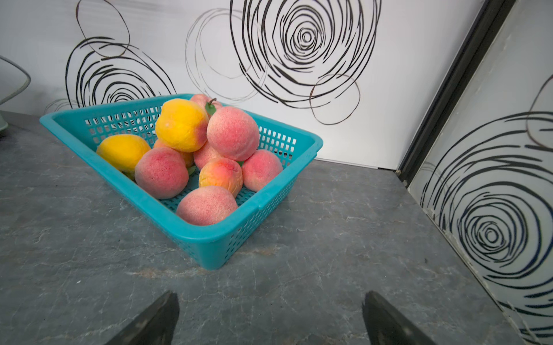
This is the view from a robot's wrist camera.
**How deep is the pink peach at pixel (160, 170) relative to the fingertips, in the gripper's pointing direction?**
7.0 in

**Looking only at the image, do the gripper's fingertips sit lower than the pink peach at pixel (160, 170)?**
Yes

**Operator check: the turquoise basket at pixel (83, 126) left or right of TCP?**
Left

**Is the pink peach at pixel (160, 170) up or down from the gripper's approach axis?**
Down

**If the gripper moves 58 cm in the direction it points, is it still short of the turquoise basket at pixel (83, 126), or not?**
No

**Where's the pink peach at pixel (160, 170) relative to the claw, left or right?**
Left

